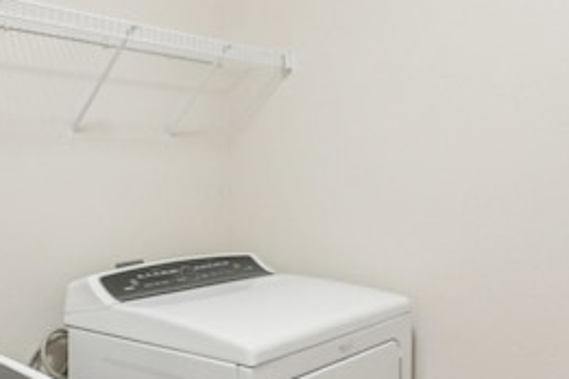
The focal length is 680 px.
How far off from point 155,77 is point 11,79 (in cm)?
57

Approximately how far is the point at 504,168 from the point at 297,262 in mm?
840

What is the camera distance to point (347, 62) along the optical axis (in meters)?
2.38

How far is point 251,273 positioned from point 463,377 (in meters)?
0.78

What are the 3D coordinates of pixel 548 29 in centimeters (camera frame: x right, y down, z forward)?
(76, -46, 198)

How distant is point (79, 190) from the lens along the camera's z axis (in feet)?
7.15

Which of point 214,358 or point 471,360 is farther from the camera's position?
point 471,360

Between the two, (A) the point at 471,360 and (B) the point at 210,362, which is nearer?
(B) the point at 210,362

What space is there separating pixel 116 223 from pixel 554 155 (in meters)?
1.41

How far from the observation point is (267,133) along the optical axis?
8.54 ft

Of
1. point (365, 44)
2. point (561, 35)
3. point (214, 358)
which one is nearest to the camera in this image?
point (214, 358)

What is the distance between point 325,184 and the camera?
2.44 metres

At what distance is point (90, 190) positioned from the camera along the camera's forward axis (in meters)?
2.21

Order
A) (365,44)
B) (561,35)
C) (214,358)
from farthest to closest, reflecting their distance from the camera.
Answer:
(365,44)
(561,35)
(214,358)

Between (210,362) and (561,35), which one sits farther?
(561,35)

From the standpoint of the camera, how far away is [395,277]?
2264 mm

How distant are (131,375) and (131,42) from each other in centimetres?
96

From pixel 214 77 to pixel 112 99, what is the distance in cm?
52

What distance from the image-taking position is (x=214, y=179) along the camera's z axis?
2.71 meters

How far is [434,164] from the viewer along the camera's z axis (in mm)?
2189

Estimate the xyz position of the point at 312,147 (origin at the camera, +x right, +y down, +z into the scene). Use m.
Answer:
(0.10, -0.15, 2.47)

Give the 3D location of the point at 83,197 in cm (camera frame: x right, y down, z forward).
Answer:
(-66, 3, 219)

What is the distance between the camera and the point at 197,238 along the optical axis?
104 inches
